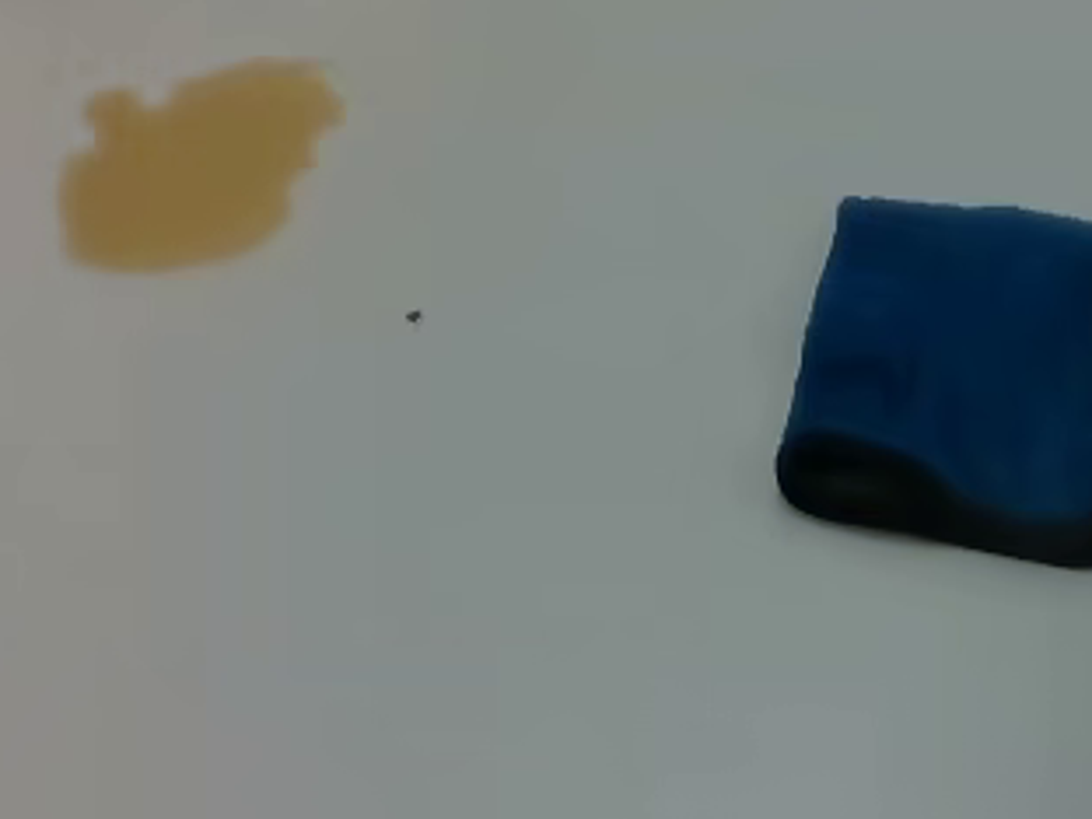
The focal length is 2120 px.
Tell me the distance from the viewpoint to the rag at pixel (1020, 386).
55.7 centimetres
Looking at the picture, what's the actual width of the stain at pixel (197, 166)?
7.6 centimetres
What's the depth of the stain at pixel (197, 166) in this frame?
61.4 centimetres
